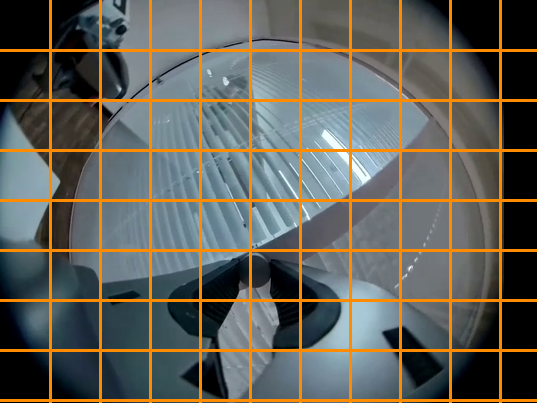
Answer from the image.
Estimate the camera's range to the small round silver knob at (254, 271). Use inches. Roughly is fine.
About 4in
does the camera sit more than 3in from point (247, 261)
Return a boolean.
True
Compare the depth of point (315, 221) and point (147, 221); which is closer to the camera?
Point (315, 221)
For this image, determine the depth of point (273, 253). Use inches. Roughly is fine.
About 4in
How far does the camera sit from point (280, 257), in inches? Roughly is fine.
About 4in
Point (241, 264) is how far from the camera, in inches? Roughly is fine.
About 4in
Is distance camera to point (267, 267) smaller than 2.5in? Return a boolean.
False
